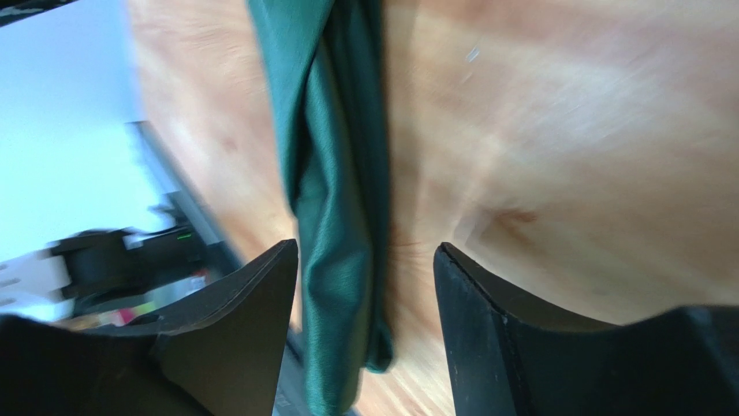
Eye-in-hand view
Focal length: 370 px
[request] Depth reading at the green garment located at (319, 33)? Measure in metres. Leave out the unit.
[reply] 0.159
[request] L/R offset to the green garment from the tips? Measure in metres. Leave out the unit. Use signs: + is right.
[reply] -0.019
